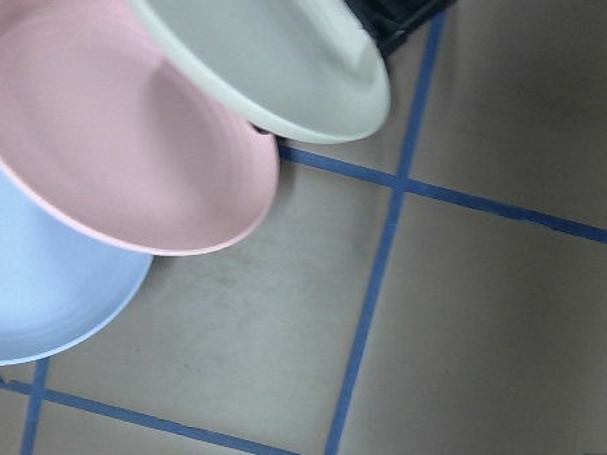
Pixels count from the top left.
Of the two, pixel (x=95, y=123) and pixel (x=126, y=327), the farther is pixel (x=126, y=327).
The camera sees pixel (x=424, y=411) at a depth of 49.3 centimeters.
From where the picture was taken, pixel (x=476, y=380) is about 48.7 centimeters away.
